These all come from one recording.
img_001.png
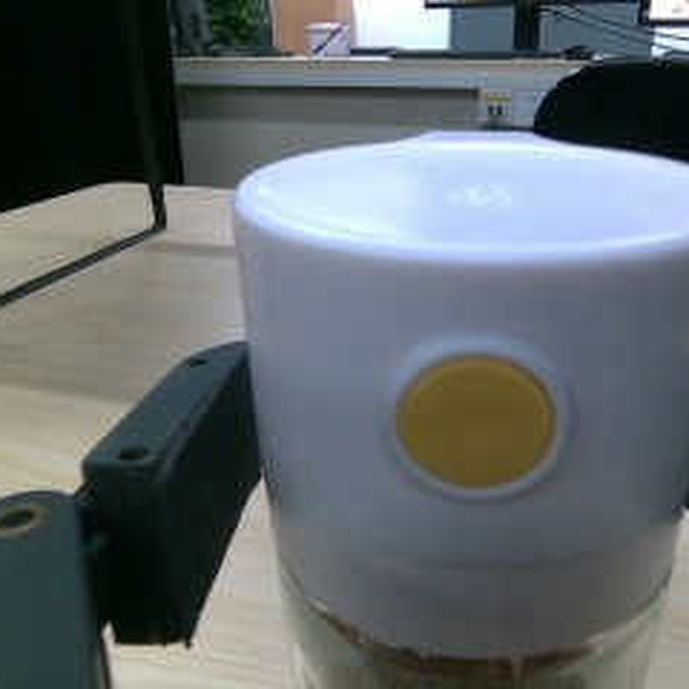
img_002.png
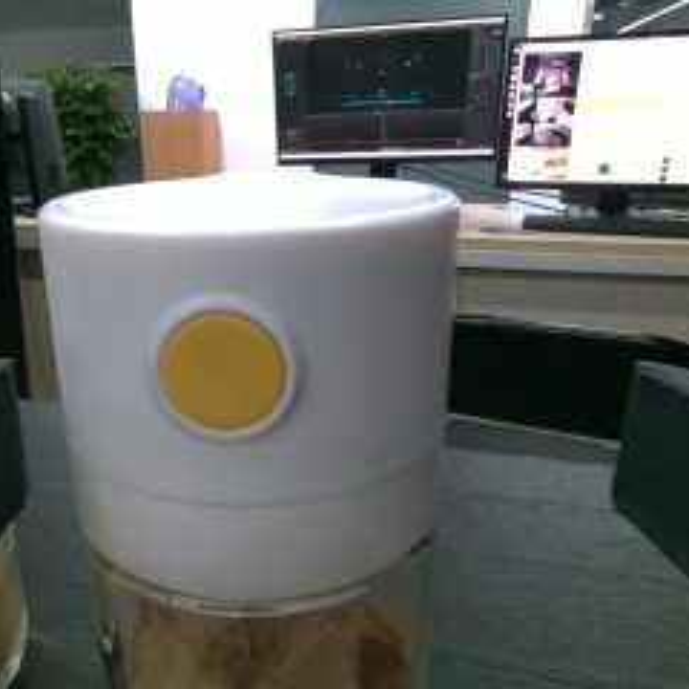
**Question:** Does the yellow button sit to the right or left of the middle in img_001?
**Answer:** right

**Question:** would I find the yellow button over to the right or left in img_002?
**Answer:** left

